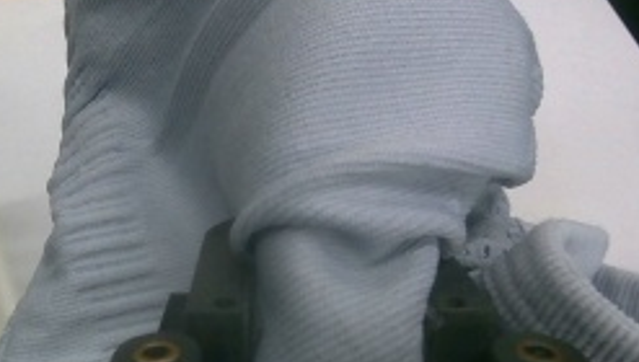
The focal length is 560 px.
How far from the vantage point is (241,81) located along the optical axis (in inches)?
3.80

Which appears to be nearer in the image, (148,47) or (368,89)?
(368,89)

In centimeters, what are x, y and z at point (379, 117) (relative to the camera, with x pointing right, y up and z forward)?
(0.9, 0.9, 8.8)

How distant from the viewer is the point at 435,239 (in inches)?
3.53

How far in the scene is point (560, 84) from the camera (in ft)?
1.695

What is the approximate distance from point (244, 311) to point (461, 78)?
49mm

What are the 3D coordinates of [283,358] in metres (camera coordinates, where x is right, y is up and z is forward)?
(-0.005, -0.025, 0.078)

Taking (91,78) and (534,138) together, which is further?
(91,78)

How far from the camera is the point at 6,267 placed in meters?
0.259

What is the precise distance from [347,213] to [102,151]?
0.232 feet

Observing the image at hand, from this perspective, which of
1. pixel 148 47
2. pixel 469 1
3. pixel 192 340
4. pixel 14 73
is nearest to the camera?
pixel 192 340

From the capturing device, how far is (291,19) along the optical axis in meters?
0.093

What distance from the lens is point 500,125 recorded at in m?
0.093

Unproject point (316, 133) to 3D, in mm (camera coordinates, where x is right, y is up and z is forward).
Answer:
(-1, 7, 86)

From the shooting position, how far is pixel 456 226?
9.1 cm

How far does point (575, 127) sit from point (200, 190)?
0.451m

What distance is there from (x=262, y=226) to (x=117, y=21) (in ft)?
0.226

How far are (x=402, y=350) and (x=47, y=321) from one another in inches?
2.93

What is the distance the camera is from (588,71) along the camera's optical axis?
0.544 metres

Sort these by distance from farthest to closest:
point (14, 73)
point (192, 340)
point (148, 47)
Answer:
1. point (14, 73)
2. point (148, 47)
3. point (192, 340)

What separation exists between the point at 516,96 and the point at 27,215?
256mm

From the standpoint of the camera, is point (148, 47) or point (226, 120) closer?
point (226, 120)

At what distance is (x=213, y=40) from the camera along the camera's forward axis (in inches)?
4.01
